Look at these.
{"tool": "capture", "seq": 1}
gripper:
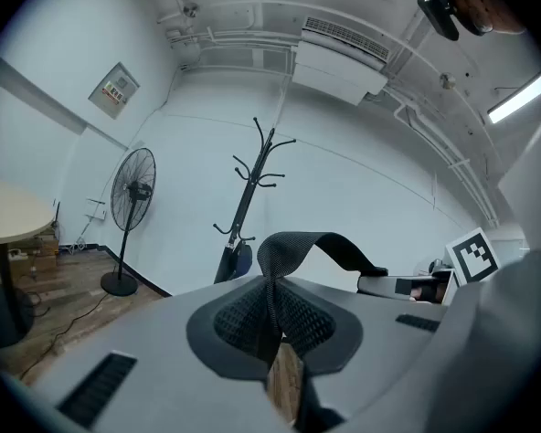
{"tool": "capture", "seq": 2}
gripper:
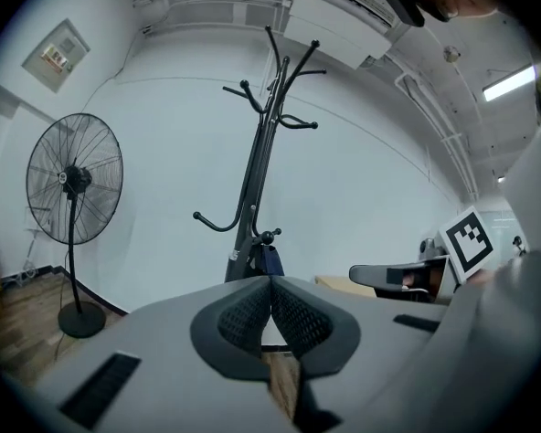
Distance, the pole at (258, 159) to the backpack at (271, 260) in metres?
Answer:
About 0.28 metres apart.
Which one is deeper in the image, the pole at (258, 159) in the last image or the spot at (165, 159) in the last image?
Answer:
Farther: the spot at (165, 159) in the last image
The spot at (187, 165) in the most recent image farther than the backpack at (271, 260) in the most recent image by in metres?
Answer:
The spot at (187, 165) in the most recent image is 0.46 metres farther back.
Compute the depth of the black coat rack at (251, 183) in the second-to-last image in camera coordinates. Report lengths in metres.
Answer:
About 0.81 metres from the camera.
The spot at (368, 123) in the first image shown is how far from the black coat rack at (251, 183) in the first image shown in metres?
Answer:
Estimated: 2.14 metres.
